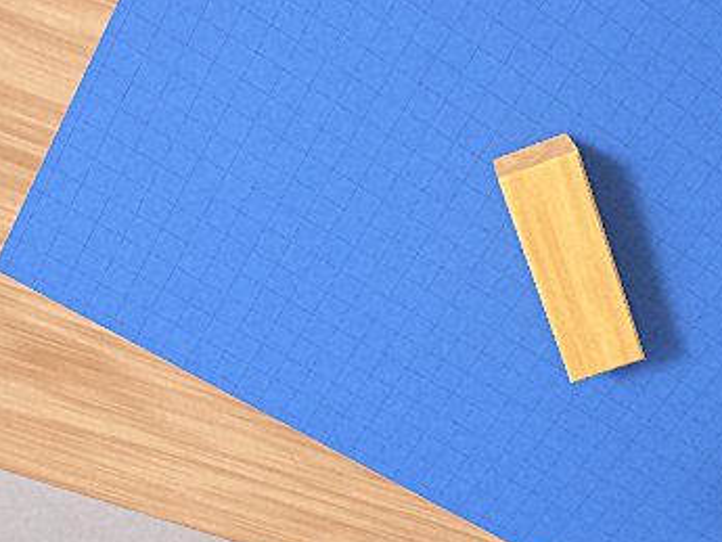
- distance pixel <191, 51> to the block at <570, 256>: 13.6 cm
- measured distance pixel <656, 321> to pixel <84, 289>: 20.2 cm
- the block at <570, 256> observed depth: 28.0 cm
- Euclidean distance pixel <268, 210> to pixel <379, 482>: 11.3 cm
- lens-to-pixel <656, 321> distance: 31.6 cm
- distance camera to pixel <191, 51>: 30.0 cm
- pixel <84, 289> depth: 33.0 cm
